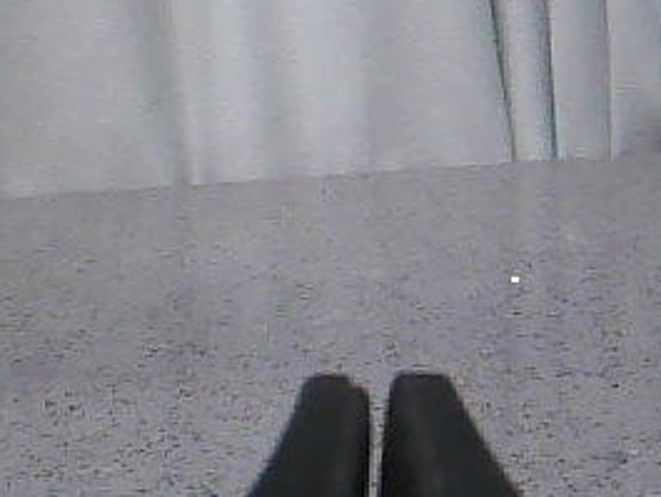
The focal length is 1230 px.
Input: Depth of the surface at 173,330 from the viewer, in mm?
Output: The camera is 522 millimetres from the surface at 173,330.
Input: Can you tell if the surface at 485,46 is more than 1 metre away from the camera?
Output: No.
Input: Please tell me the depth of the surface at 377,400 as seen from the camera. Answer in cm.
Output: 43.9 centimetres or so.
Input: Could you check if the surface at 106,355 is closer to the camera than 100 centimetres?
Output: Yes.
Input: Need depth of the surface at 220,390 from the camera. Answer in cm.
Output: That's 46.1 centimetres.
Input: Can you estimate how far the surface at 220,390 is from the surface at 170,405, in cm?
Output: They're about 1.9 centimetres apart.
